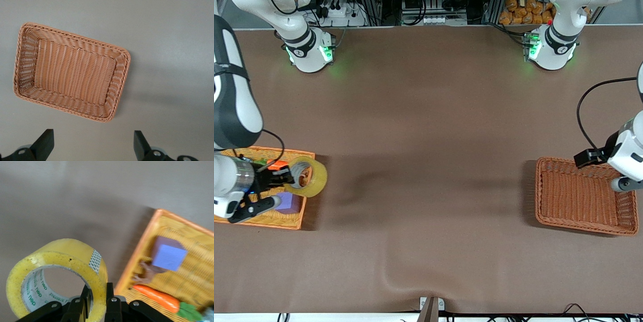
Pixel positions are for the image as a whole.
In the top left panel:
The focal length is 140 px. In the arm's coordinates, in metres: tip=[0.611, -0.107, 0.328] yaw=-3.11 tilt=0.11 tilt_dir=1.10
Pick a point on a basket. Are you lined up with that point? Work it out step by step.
Basket: at (72, 72)
Where the gripper would land: (104, 86)
Gap right in the image ≈ -0.113 m
Gap up in the image ≈ 0.052 m
Image right, in the arm's axes = (cos(yaw), sin(yaw)) = (cos(-3.11), sin(-3.11)) = (-1.000, -0.032)
Image up, in the arm's axes = (-sin(yaw), cos(yaw)) = (0.032, -1.000)
Move = gap right · image right + gap up · image up = -0.113 · (-1.000, -0.032) + 0.052 · (0.032, -1.000) = (0.115, -0.048) m
Target = tip + move = (0.611, -0.107) + (0.115, -0.048) = (0.726, -0.155) m
Length of the move = √(0.115² + (-0.048)²) = 0.125 m
Lined up (within 0.02 m)? 0.125 ≥ 0.02, so no
